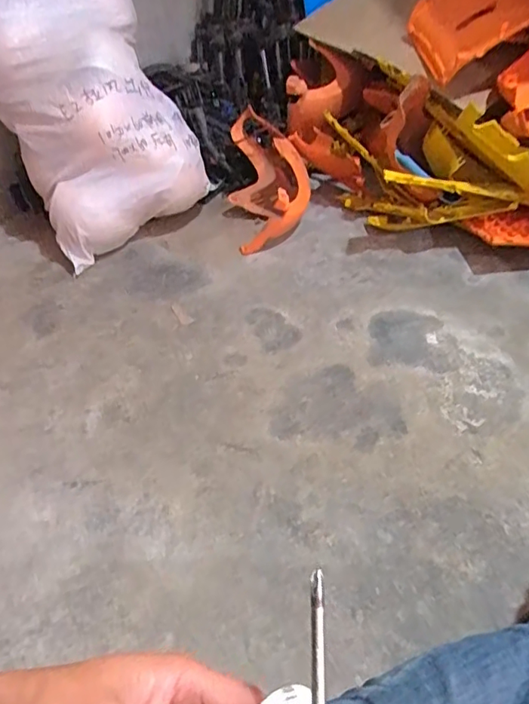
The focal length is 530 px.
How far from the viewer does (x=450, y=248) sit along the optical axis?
4.725 feet

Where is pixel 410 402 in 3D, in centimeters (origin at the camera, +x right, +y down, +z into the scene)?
(29.5, 10.3, 107.6)

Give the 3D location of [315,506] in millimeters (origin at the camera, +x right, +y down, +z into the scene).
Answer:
(91, 272, 938)

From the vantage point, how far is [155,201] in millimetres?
1474

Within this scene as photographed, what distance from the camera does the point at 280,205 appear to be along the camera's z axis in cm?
140.6

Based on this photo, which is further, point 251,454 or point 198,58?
point 198,58

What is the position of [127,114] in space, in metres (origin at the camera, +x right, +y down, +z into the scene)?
(-0.379, -0.659, 1.467)

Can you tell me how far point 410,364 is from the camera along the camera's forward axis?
1.15m

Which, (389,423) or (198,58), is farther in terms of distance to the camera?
(198,58)

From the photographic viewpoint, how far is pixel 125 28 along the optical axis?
164.2 centimetres

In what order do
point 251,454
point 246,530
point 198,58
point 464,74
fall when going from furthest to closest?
point 198,58 > point 464,74 > point 251,454 > point 246,530

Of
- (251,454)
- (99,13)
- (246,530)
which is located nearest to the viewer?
(246,530)

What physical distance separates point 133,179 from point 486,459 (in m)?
1.13

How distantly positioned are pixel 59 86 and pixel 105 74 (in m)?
0.12

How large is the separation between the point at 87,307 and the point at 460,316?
0.92 meters

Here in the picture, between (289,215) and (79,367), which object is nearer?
(79,367)

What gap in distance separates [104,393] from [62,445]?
0.15 metres

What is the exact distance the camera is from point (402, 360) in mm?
1161

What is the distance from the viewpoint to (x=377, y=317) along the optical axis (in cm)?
126.2

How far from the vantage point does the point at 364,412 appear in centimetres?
106.2

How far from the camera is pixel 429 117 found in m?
1.42

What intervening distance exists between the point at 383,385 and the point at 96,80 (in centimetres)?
108.3

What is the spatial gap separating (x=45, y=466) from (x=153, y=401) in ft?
0.79
